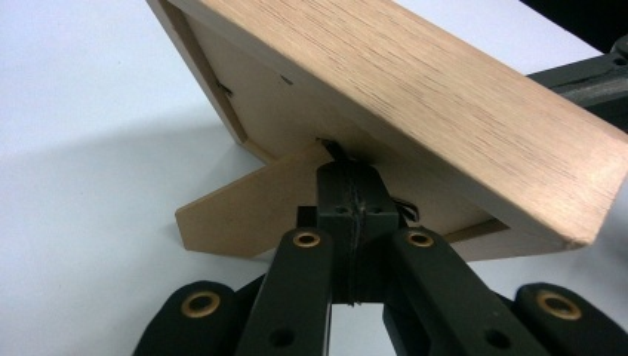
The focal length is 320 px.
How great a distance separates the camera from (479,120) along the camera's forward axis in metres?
0.06

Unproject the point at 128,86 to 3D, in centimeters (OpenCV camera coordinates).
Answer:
(-11.6, -5.7, 20.0)

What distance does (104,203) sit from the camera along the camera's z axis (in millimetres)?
155

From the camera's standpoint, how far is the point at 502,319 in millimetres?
47

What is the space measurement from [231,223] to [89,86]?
13.4cm

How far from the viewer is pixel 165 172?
17.1 centimetres

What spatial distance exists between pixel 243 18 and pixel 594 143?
0.278 ft

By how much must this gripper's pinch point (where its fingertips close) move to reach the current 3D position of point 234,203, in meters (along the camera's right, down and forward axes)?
(-0.043, 0.003, 0.024)

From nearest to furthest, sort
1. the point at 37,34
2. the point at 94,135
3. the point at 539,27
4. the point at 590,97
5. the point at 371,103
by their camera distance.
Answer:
the point at 371,103 < the point at 590,97 < the point at 94,135 < the point at 37,34 < the point at 539,27

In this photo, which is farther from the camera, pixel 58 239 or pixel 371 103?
pixel 58 239

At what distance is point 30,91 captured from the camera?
0.598 feet

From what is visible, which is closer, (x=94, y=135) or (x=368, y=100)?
(x=368, y=100)

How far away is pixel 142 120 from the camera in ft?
0.62

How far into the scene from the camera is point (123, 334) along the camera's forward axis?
127mm

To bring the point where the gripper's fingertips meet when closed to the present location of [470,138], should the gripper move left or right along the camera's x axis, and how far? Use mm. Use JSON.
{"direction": "right", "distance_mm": 20}

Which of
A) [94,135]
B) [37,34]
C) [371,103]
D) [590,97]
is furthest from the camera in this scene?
[37,34]

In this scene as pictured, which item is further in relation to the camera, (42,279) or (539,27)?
(539,27)

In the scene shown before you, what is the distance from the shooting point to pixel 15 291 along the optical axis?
12.7 centimetres

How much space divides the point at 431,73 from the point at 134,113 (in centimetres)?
18.2

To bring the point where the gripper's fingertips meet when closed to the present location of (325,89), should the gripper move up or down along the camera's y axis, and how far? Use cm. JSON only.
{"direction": "up", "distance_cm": 2.5}

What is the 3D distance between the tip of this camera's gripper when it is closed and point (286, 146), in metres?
0.05

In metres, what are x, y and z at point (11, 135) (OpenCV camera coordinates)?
(-0.156, -0.022, 0.165)

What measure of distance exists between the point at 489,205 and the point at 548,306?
27 millimetres

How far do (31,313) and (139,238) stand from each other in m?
0.04

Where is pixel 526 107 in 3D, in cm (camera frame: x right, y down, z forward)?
(4.8, -1.6, 7.3)

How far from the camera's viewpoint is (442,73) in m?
0.06

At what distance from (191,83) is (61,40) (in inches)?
3.51
